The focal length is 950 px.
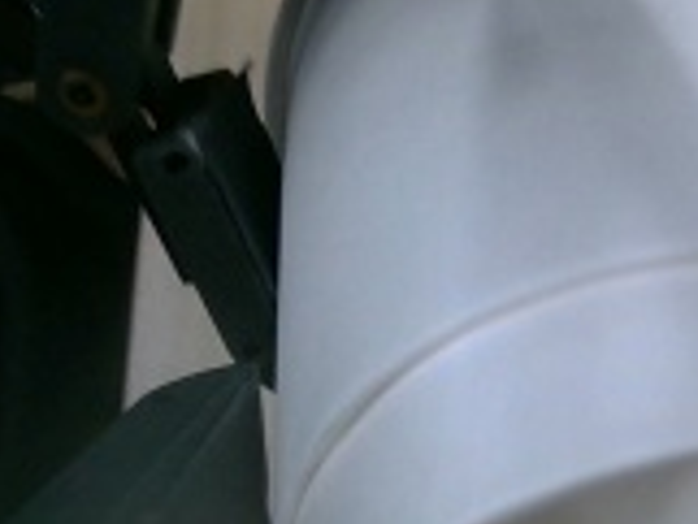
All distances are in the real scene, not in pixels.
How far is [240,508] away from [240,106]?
0.051m

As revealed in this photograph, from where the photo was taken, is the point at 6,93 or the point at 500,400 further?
the point at 6,93

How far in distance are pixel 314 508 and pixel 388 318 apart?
13 mm

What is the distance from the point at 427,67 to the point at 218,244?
0.044 metres

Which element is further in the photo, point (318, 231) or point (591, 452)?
point (318, 231)

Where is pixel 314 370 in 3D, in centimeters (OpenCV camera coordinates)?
(-0.2, 0.7, 6.5)

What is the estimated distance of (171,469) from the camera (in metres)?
0.073

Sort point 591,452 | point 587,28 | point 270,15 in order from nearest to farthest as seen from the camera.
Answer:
point 591,452, point 587,28, point 270,15

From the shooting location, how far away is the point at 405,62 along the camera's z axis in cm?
7.9

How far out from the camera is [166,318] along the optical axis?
19.0 centimetres

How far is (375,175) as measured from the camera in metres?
0.074

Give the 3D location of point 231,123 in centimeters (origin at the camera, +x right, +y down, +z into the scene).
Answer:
(-1.2, -1.5, 11.2)

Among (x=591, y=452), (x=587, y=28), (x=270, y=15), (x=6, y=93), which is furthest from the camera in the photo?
(x=6, y=93)

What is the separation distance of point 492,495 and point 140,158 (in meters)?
0.071

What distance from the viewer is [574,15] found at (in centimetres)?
7.3

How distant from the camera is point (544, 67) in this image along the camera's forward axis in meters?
0.070

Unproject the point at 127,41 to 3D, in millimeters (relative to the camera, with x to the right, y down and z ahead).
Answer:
(-21, -21, 101)

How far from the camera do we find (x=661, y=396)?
0.048m

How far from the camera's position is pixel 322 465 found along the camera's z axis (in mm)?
59

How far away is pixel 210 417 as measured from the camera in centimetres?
7.9

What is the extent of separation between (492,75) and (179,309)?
128 mm

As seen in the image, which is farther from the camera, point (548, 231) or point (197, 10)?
point (197, 10)

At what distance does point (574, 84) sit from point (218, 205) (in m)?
0.052
